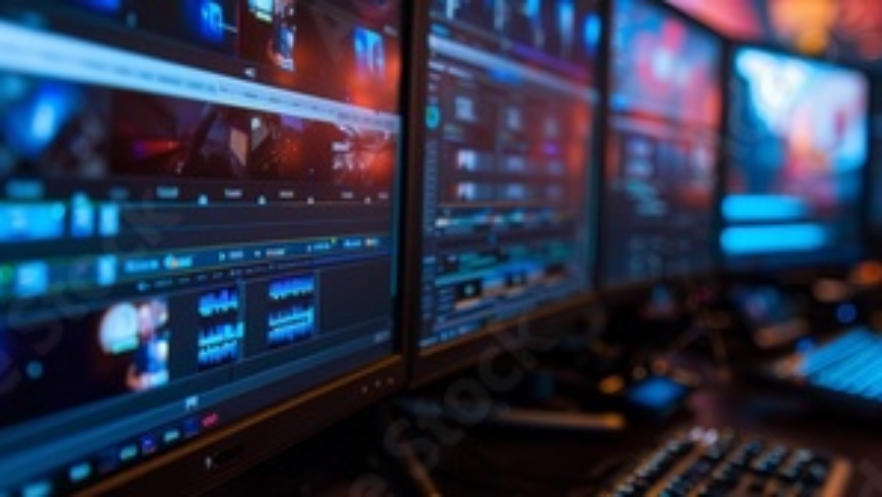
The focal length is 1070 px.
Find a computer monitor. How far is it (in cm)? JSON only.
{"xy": [791, 164], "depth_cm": 190.5}
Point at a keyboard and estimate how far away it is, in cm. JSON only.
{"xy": [865, 365], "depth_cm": 157.9}
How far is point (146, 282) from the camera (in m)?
0.782
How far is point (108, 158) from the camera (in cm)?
74.8
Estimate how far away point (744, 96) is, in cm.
178.2
